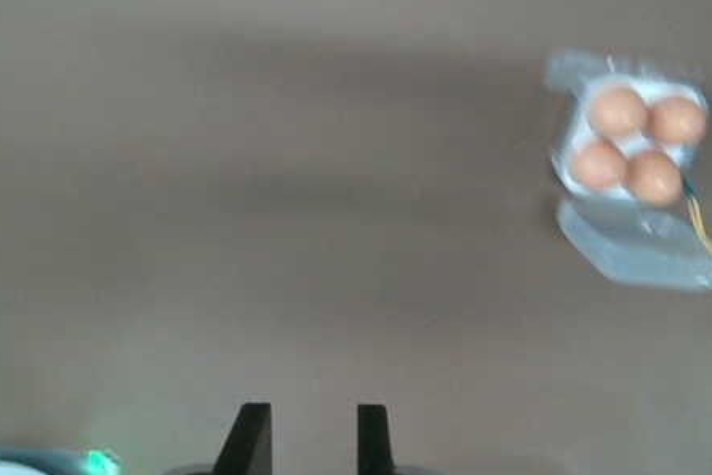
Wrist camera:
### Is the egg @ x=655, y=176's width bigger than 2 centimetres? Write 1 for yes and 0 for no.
1

